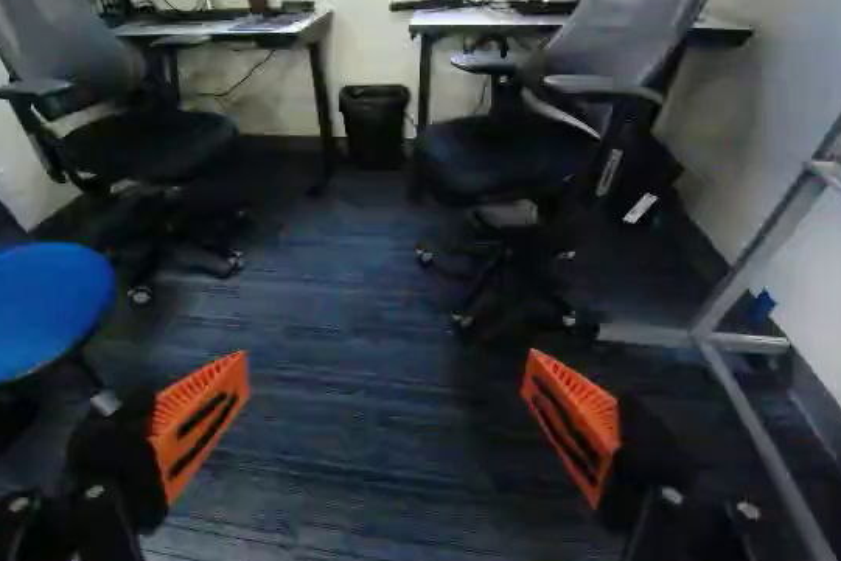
[request] Let's figure out how wide the black bin at (372,109) is. (in metres) A rough figure will do.
[reply] 0.3
[request] Which object lies further away from the lens, the round blue stool at (19,311) or the black bin at (372,109)?
[reply] black bin
